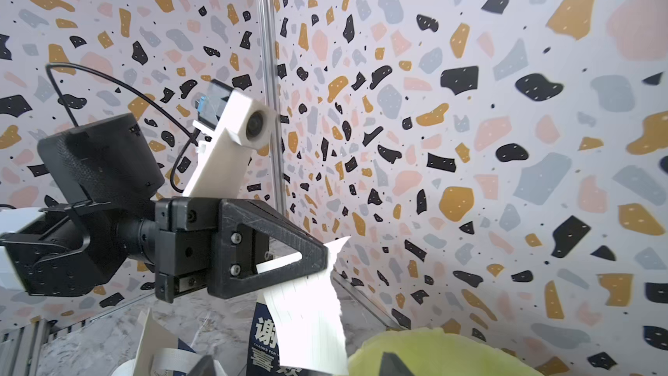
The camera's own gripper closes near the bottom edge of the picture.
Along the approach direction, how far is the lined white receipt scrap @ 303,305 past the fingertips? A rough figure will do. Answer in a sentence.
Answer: Moving straight along its axis, the tool tip reaches the level of the lined white receipt scrap @ 303,305 after 7 cm.
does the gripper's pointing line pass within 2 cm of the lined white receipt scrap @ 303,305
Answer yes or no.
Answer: No
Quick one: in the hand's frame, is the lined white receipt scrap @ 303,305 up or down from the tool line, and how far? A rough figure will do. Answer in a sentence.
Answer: In the tool frame, the vertical correction needed to align with the lined white receipt scrap @ 303,305 is 4 cm down.
